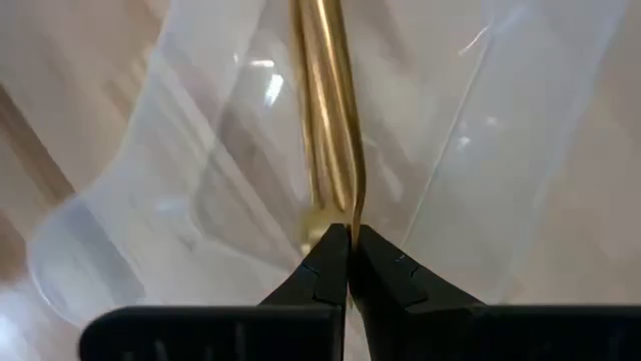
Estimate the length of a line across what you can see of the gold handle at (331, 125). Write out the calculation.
Actual size ≈ 2.7 cm
Edges: (302, 127), (358, 124)
Size in the image = √((358 − 302)² + (127 − 124)²) = 56 px
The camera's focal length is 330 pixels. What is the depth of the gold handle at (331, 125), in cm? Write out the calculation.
Depth = focal length × actual size ÷ size in the image = 330 × 2.7 ÷ 56 = 15.9 cm
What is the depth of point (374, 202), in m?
0.177
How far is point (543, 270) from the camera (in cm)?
17.0
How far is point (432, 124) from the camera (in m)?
0.174
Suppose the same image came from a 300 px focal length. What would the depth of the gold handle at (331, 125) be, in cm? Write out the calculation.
Depth = focal length × actual size ÷ size in the image = 300 × 2.7 ÷ 56 = 14.5 cm
